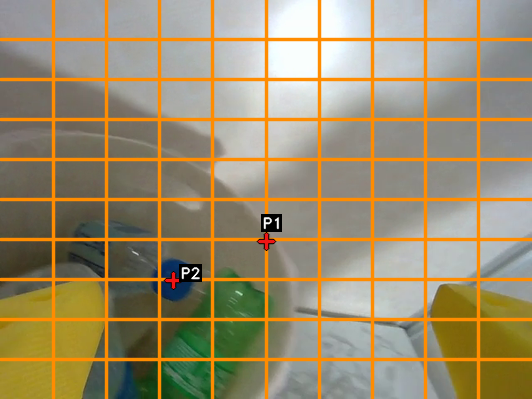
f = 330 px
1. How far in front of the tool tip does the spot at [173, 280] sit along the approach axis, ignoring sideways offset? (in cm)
13
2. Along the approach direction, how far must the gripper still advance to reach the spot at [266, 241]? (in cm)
20
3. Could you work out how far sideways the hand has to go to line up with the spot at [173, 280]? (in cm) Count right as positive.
-8
